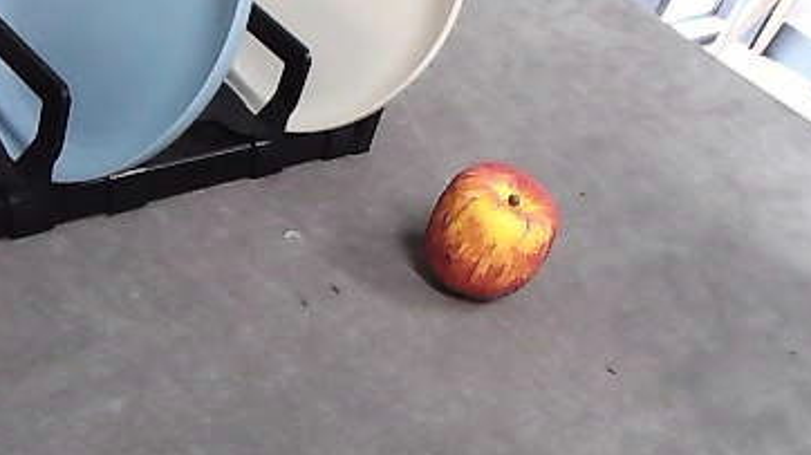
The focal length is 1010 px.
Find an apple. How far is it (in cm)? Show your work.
Position in the image: (493, 225)
Endpoints: (459, 295), (521, 173)
Size in pixels = sqrt((521 - 459)^2 + (295 - 173)^2) = 137 px
True size ≈ 7.7 cm
Depth = focal length * true size / size in pixels = 1010 * 7.7 / 137 = 56.8 cm
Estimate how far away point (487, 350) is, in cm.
56.2
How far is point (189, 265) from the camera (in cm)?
53.4
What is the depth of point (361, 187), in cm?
64.2
